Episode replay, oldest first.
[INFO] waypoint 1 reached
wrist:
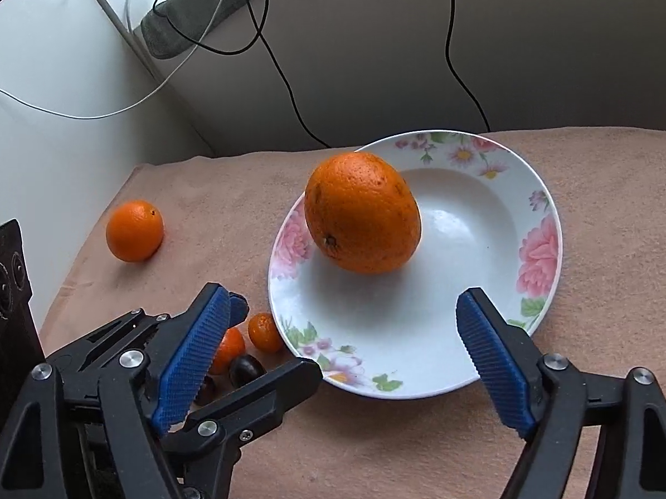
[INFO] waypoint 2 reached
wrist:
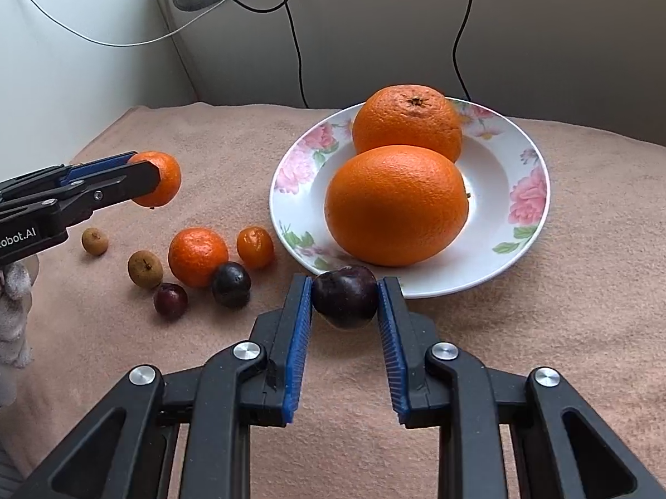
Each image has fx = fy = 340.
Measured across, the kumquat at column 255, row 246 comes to 24 mm.
